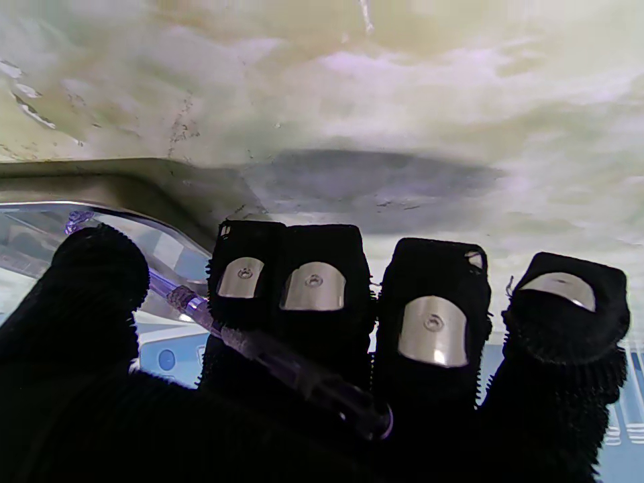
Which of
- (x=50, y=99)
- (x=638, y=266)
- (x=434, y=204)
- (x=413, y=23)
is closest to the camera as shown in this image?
(x=413, y=23)

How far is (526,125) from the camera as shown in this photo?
0.304 feet

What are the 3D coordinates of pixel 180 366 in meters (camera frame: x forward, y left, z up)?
(0.527, 0.204, -0.180)

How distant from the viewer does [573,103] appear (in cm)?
8.4

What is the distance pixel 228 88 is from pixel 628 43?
0.278 feet

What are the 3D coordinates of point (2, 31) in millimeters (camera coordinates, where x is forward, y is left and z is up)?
(79, 69, 46)

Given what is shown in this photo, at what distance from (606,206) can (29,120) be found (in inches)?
7.40

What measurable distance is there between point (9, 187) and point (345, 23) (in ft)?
0.413

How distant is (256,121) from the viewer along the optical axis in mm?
99

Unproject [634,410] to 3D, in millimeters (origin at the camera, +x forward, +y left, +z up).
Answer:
(479, -420, -226)

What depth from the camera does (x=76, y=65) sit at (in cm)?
8.6

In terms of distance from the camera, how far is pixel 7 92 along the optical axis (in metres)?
0.096

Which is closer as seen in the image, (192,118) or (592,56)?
(592,56)

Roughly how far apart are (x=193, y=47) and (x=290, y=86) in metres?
0.022

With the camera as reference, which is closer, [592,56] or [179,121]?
[592,56]

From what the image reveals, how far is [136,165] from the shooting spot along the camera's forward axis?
0.406ft

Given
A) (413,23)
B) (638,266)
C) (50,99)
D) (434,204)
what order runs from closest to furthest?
(413,23), (50,99), (434,204), (638,266)

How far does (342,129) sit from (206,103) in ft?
0.118

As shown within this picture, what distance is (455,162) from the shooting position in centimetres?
11.0

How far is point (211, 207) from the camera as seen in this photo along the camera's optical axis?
149mm

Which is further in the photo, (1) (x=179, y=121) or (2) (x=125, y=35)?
(1) (x=179, y=121)

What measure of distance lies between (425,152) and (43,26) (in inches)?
3.77

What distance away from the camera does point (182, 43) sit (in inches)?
3.07
